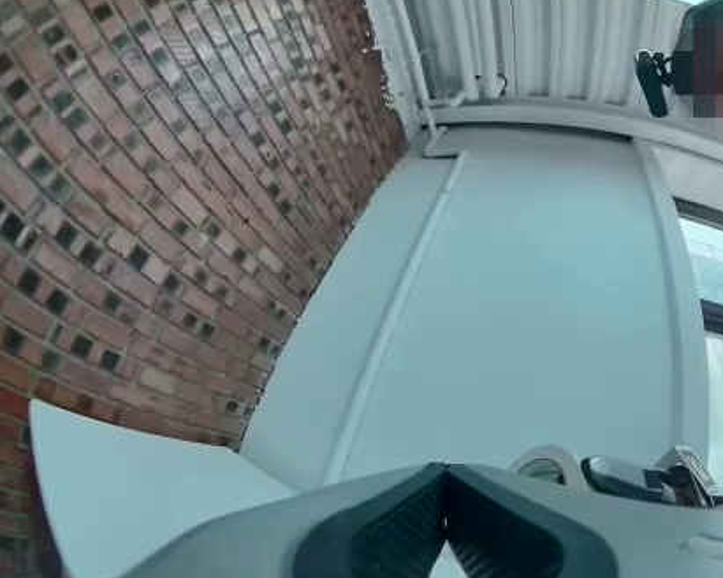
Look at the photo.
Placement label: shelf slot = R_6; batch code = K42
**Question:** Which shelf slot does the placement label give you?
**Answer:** Shelf slot R_6

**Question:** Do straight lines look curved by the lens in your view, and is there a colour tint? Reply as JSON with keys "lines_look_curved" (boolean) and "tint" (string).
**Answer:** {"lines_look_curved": true, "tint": "bluish-green"}

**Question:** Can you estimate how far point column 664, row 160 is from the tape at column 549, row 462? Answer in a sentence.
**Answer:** The tape at column 549, row 462 and point column 664, row 160 sit about 185.9 centimeters from each other.

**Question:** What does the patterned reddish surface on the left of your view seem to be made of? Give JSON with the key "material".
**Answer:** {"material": "brick"}

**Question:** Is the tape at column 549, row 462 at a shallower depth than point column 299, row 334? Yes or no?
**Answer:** Yes

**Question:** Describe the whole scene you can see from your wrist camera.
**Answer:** A wall of reddish and dark bricks fills the left side, next to a pale wall with a thin pipe or conduit running along it. Ribbed white panelling and more pipes are at the top, and part of a window is at the right edge. The dark-tipped gripper is at the bottom, with a round item and some metallic and dark objects partly visible beside it.

